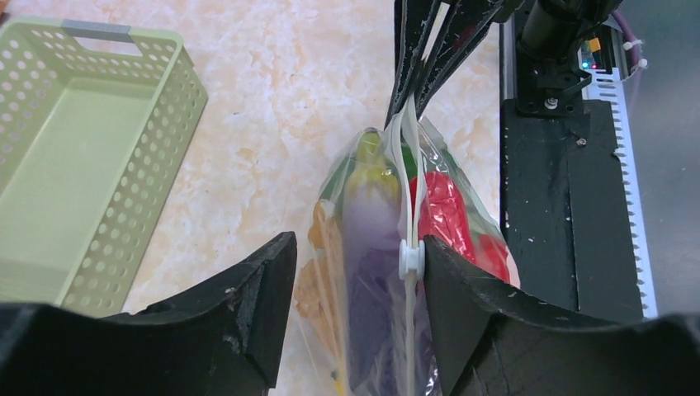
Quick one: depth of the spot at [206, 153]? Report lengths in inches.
15.9 in, roughly.
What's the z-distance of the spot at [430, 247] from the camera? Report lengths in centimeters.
About 12.8 cm.
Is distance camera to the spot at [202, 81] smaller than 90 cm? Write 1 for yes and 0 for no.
1
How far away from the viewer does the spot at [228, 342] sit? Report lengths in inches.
Depth: 2.9 in.
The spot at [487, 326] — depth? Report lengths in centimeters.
7.1 cm or so.
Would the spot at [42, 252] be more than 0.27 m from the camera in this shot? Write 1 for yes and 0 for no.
1
